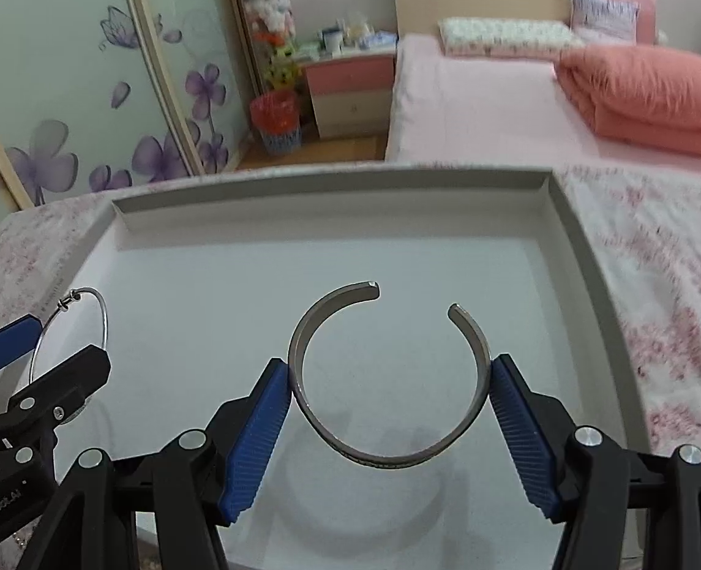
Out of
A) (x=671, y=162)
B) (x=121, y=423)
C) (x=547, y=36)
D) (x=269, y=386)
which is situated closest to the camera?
(x=269, y=386)

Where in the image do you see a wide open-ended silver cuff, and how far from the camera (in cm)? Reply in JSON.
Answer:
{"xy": [306, 329], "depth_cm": 13.5}

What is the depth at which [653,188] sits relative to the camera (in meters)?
0.221

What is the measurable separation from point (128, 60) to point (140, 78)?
0.342 ft

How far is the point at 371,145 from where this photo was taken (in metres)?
1.842

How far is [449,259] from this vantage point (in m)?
0.207

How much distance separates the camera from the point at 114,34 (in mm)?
954

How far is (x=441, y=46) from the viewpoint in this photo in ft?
4.902

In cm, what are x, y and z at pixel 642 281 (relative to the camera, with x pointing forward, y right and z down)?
(17.0, 16.7, 0.0)

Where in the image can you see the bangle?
(101, 308)

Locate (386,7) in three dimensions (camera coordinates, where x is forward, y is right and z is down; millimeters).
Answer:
(1642, 152, -1500)

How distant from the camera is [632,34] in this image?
4.085 ft

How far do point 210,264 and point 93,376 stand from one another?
12.2 cm

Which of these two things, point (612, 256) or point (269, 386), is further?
point (612, 256)

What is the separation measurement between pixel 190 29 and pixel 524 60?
1.529 meters

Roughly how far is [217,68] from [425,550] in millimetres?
2088

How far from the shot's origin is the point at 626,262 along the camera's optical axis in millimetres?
182

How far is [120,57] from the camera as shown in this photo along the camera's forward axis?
3.368 feet

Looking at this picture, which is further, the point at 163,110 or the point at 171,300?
the point at 163,110
